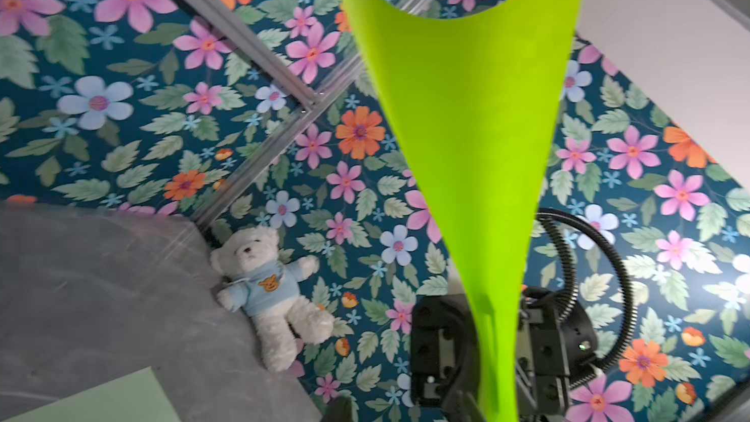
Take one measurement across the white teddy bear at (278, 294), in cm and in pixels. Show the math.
True span ≈ 29.7 cm
Edges: (234, 234), (314, 343)
Span in pixels = √((314 - 234)² + (343 - 234)²) = 135 px
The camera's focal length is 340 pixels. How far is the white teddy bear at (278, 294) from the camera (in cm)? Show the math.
Distance = focal length × true span / span in pixels = 340 × 29.7 / 135 = 74.8 cm
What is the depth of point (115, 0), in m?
0.42
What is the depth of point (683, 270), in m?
0.68
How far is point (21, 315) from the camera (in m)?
0.41
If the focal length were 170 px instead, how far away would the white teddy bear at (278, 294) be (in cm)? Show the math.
Distance = focal length × true span / span in pixels = 170 × 29.7 / 135 = 37.4 cm
